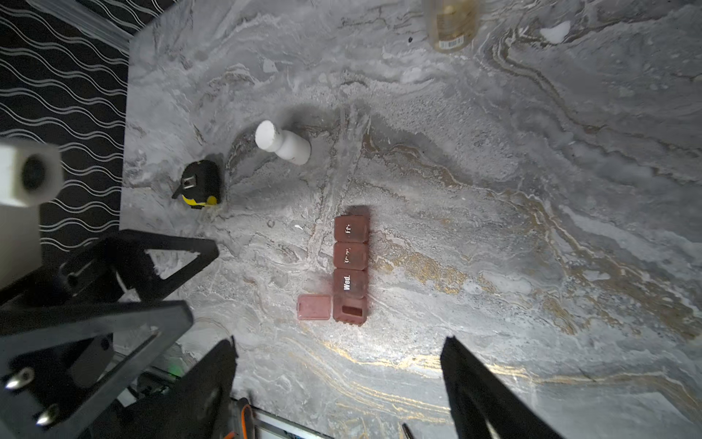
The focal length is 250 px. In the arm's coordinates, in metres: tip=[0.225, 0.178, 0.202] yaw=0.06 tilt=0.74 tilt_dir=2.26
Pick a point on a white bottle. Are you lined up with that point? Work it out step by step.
White bottle: pixel (282, 143)
Going straight down, the gripper lands at: (422, 282)
Error right in the picture ≈ -0.144 m
Error up in the picture ≈ 0.150 m
Picture right, in the arm's axes = (cos(yaw), sin(yaw)) = (cos(0.06), sin(0.06)) = (0.998, 0.060)
Picture up, in the arm's axes = (-sin(yaw), cos(yaw)) = (-0.060, 0.998)
Move = error right * picture right + error up * picture up = -0.144 * (0.998, 0.060) + 0.150 * (-0.060, 0.998) = (-0.153, 0.141) m
Goal = tip + move = (0.225, 0.178) + (-0.153, 0.141) = (0.072, 0.319) m
Length of the move = sqrt((-0.153)^2 + 0.141^2) = 0.208 m
Lined up (within 0.02 m)? 0.208 >= 0.02, so no
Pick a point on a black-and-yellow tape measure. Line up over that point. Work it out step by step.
Black-and-yellow tape measure: pixel (199, 184)
Going straight down, the gripper lands at: (422, 282)
Error right in the picture ≈ -0.337 m
Error up in the picture ≈ 0.128 m
Picture right, in the arm's axes = (cos(yaw), sin(yaw)) = (cos(0.06), sin(0.06)) = (0.998, 0.060)
Picture up, in the arm's axes = (-sin(yaw), cos(yaw)) = (-0.060, 0.998)
Move = error right * picture right + error up * picture up = -0.337 * (0.998, 0.060) + 0.128 * (-0.060, 0.998) = (-0.344, 0.108) m
Goal = tip + move = (0.225, 0.178) + (-0.344, 0.108) = (-0.119, 0.286) m
Length of the move = sqrt((-0.344)^2 + 0.108^2) = 0.361 m
Lined up to begin with (within 0.02 m)? 0.361 >= 0.02, so no
